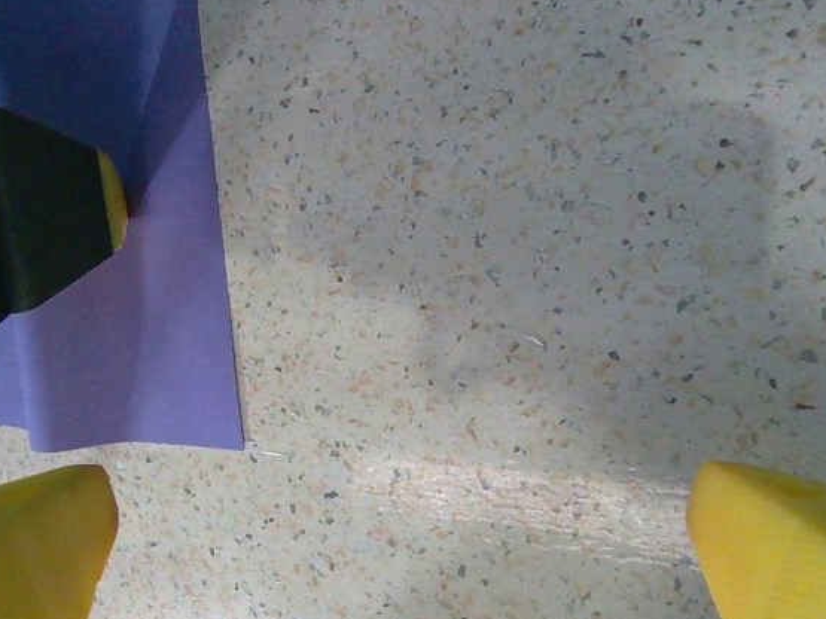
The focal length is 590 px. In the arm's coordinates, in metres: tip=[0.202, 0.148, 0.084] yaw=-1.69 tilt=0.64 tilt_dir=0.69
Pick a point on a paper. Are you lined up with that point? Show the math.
Paper: pixel (88, 52)
Spot straight below the gripper: (528, 395)
Error right in the image ~ -0.180 m
Error up in the image ~ 0.122 m
Image right, in the arm's axes = (cos(yaw), sin(yaw)) = (cos(-1.69), sin(-1.69)) = (-0.119, -0.993)
Image up, in the arm's axes = (-sin(yaw), cos(yaw)) = (0.993, -0.119)
Move = error right * image right + error up * image up = -0.180 * (-0.119, -0.993) + 0.122 * (0.993, -0.119) = (0.143, 0.164) m
Goal = tip + move = (0.202, 0.148) + (0.143, 0.164) = (0.345, 0.312) m
Length of the move = sqrt(0.143**2 + 0.164**2) = 0.218 m
Lined up (within 0.02 m)? 0.218 >= 0.02, so no
